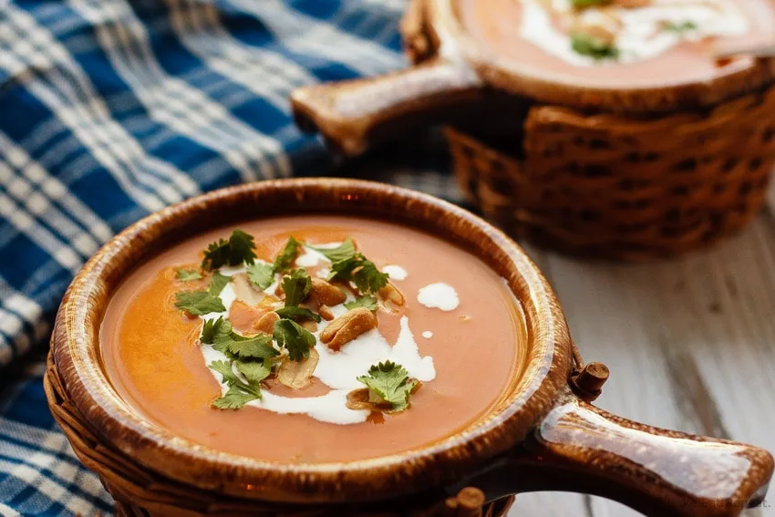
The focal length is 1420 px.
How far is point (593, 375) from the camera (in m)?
0.34
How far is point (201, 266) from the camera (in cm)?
38.3
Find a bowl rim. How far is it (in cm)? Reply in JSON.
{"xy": [333, 473], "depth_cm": 31.0}
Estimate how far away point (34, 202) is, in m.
0.47
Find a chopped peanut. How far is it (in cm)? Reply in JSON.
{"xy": [347, 327], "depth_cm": 35.3}
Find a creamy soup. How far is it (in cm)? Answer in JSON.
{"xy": [312, 340], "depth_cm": 35.1}
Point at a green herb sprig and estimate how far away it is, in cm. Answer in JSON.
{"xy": [388, 385], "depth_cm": 34.0}
